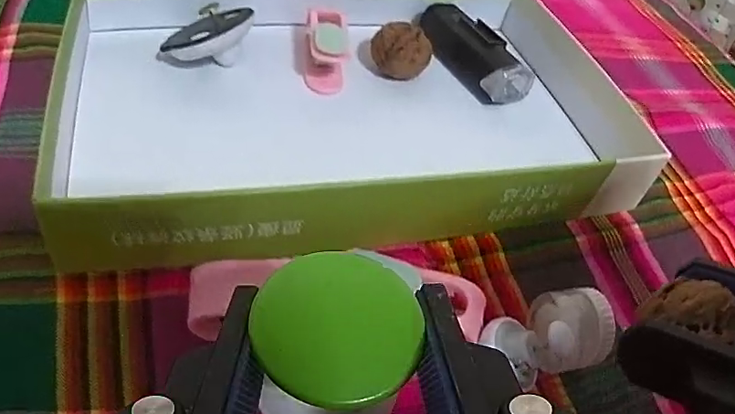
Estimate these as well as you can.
Measured across, the green lid near <336, 326> comes to 3.2 centimetres.
The distance between the lens and the green lid near <336, 326> is 10.0 centimetres.
